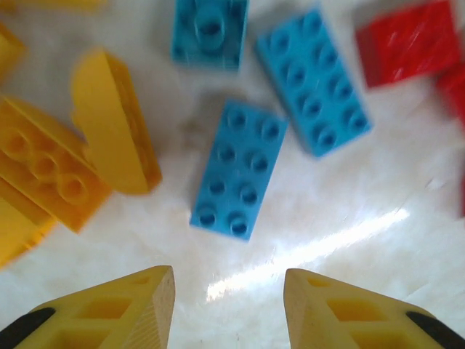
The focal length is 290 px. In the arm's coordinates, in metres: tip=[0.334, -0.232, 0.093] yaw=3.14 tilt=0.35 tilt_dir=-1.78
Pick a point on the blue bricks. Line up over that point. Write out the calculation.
Blue bricks: pixel (240, 171)
Going straight down, the gripper lands at: (222, 234)
Error right in the image ≈ 0.009 m
Error up in the image ≈ 0.032 m
Image right, in the arm's axes = (cos(yaw), sin(yaw)) = (cos(3.14), sin(3.14)) = (-1.000, 0.002)
Image up, in the arm's axes = (-sin(yaw), cos(yaw)) = (-0.002, -1.000)
Move = error right × image right + error up × image up = 0.009 × (-1.000, 0.002) + 0.032 × (-0.002, -1.000) = (-0.009, -0.032) m
Goal = tip + move = (0.334, -0.232) + (-0.009, -0.032) = (0.325, -0.264) m
Length of the move = √((-0.009)² + (-0.032)²) = 0.033 m
Lined up before the move (within 0.02 m)? 0.033 ≥ 0.02, so no
